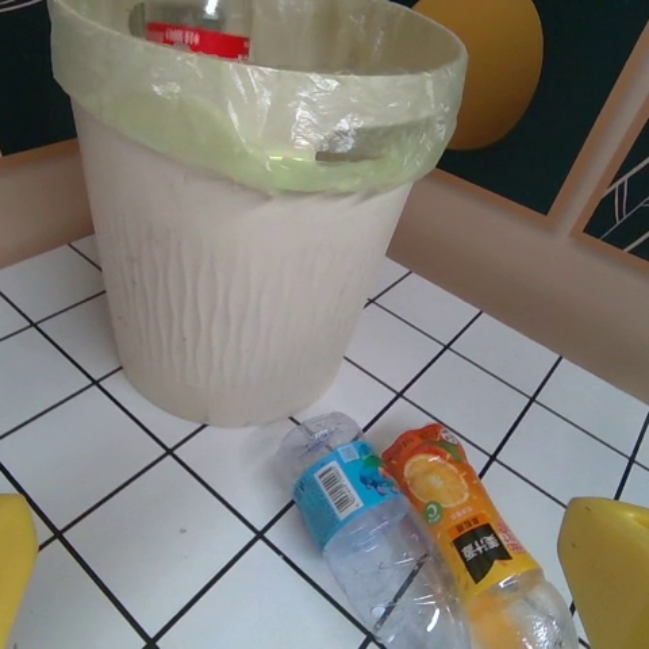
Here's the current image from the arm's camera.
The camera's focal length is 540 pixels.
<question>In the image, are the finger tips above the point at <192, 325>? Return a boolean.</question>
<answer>false</answer>
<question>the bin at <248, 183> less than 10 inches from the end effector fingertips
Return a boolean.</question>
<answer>true</answer>
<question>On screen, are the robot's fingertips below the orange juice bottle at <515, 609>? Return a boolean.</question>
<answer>false</answer>
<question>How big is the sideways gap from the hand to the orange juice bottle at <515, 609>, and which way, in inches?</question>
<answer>right: 5.4 inches</answer>
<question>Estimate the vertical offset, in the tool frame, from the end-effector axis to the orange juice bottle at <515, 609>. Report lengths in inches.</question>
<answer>down: 9.1 inches</answer>
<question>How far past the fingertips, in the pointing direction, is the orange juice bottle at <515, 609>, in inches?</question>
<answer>5.9 inches</answer>
